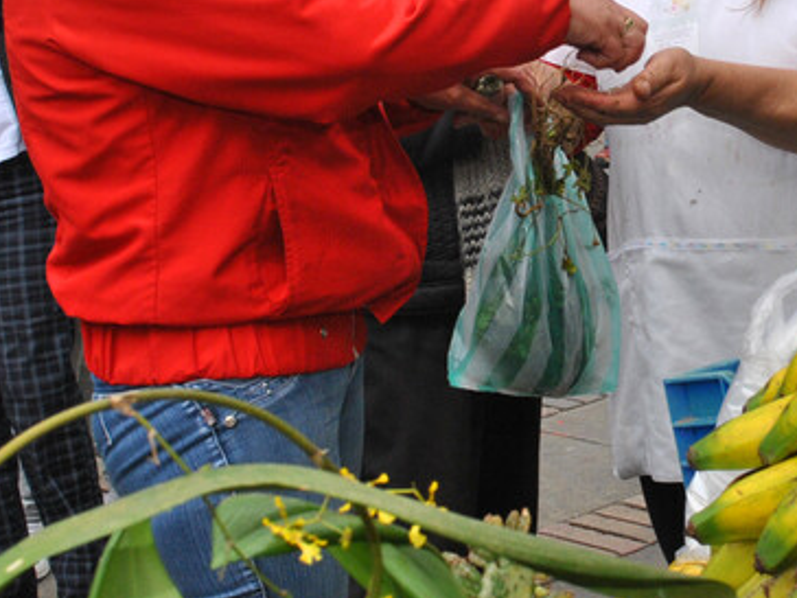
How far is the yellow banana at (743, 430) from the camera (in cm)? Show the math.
Opposite edges: (687, 451), (782, 411)
Real size ≈ 13.1 cm
Apparent size = √((782 - 687)² + (451 - 411)²) = 103 px
Focal length ≈ 1790 px
Distance from the camera = focal length · real size / apparent size = 1790 · 13.1 / 103 = 227.7 cm
